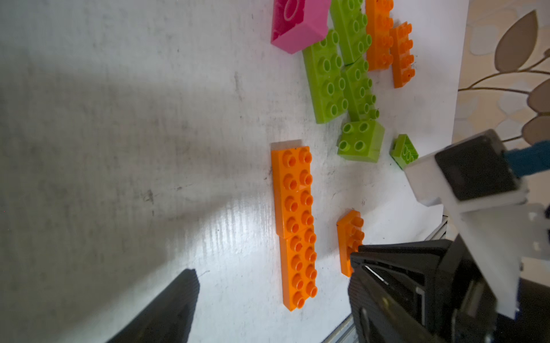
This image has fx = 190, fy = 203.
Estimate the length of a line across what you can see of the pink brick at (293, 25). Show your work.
Actual span ≈ 3.7 cm
Edges: (272, 24), (327, 28)
Span in the image = √((327 − 272)² + (28 − 24)²) = 55 px
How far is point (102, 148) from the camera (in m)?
0.084
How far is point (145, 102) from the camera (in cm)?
9.1
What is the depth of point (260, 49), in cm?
12.4
